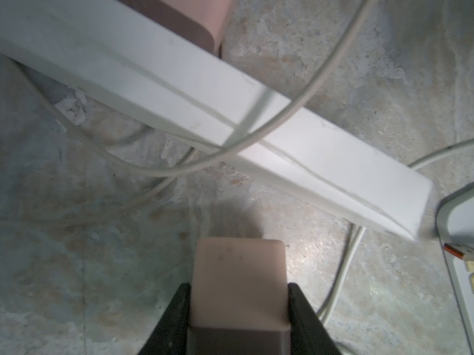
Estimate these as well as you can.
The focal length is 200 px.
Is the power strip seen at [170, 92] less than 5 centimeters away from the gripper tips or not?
No.
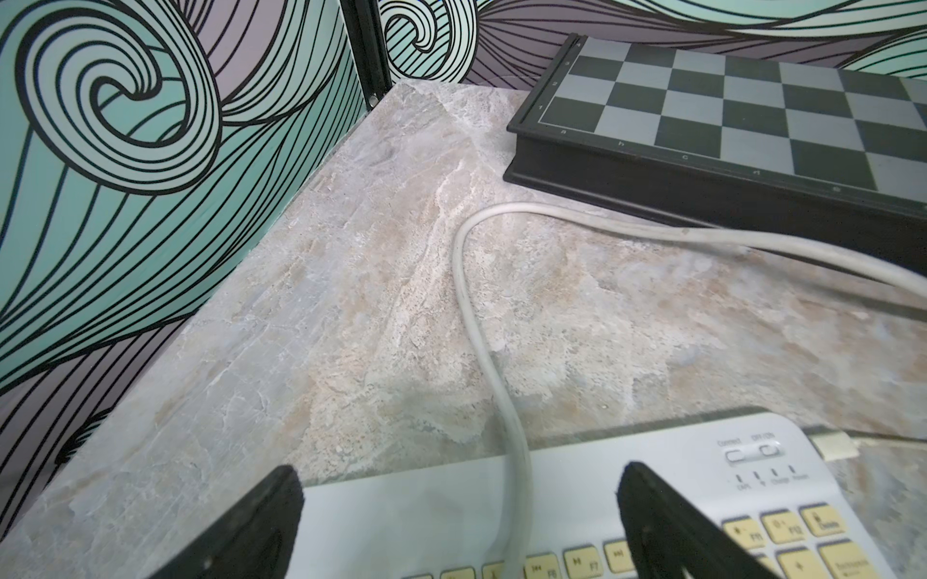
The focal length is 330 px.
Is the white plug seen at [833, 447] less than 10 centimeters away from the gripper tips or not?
No.
